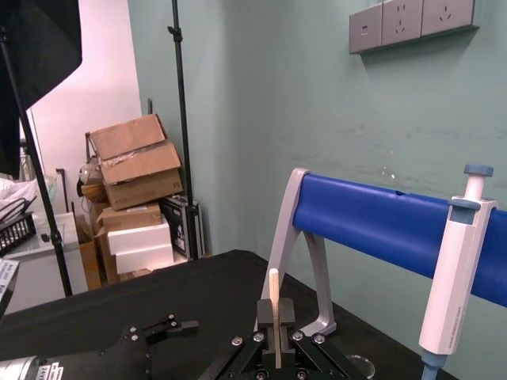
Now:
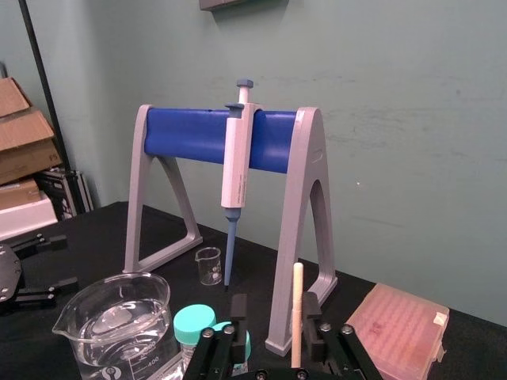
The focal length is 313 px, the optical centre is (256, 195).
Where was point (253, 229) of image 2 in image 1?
[380, 301]
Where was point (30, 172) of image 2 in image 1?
[156, 197]
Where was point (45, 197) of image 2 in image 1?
[165, 221]
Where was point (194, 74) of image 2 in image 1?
[330, 120]
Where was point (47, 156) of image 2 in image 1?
[172, 183]
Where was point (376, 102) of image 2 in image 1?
out of view
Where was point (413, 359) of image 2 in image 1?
out of view
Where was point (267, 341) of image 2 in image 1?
out of view
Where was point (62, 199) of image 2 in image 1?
[178, 225]
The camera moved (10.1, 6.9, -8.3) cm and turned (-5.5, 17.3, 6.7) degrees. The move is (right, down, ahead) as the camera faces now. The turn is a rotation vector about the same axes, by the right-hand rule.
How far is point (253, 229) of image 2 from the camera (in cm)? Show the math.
Same point in image 1: (380, 301)
Lens distortion: small
With the camera's turn undone = (380, 301) rotated by (5.5, -17.3, -6.7) degrees = (287, 254)
Shift in x = 287 - 253 = 34 px
Pixels from centre = 287 - 256 = 31 px
Depth = (focal length × move right - pixels from centre × move ahead) / shift = (313 × 10.1 - 31 × (-8.3)) / 34 = (3161.3 - (-257.3)) / 34 = 3418.6 / 34 = 100.5 cm
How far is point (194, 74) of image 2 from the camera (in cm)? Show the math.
Same point in image 1: (330, 120)
Lens distortion: small
With the camera's turn undone = (330, 120) rotated by (5.5, -17.3, -6.7) degrees = (224, 86)
Shift in x = 224 - 194 = 30 px
Pixels from centre = 224 - 256 = -32 px
Depth = (focal length × move right - pixels from centre × move ahead) / shift = (313 × 10.1 - (-32) × (-8.3)) / 30 = (3161.3 - 265.6) / 30 = 2895.7 / 30 = 96.5 cm
